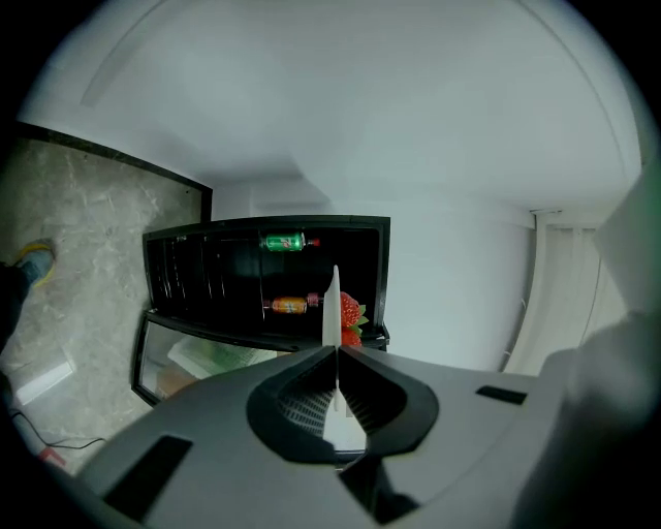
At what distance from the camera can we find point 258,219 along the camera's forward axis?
406 millimetres

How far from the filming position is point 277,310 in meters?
0.512

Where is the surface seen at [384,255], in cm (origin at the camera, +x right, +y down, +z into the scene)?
(14.5, -2.9, 41.9)

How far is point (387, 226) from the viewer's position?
0.404 metres

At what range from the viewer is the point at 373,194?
2.434ft

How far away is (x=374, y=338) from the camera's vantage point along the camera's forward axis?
0.410m

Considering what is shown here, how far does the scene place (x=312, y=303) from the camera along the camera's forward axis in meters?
0.551

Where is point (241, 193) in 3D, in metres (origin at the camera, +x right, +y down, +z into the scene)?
(-0.519, -0.413, 0.768)

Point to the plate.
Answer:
(332, 301)

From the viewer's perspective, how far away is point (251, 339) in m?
0.418

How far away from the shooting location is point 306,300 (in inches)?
21.80
